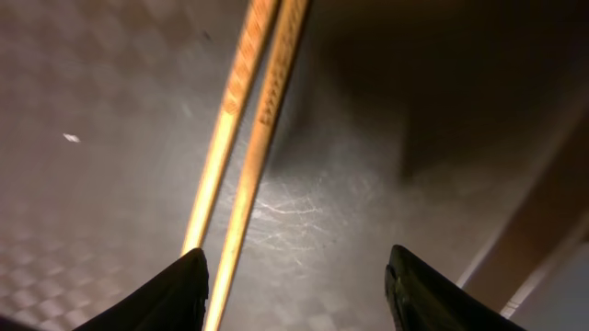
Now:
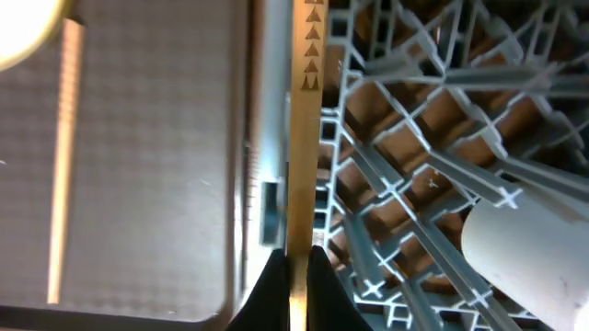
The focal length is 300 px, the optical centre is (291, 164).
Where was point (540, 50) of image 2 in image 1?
out of view
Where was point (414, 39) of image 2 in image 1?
out of view
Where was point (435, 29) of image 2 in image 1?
out of view
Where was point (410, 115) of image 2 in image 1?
out of view
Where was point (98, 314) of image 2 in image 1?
out of view
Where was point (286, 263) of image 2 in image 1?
on the gripper
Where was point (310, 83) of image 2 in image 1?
moved
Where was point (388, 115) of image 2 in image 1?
out of view
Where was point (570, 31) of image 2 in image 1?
out of view
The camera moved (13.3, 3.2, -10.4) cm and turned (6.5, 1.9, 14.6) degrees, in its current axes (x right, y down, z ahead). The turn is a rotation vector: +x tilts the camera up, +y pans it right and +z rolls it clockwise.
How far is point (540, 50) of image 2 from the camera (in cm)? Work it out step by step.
Match in image 1: out of view, so can't triangulate
Depth ≈ 18.8 cm
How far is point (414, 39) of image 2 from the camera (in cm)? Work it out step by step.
Match in image 1: out of view, so can't triangulate
Depth ≈ 18.9 cm
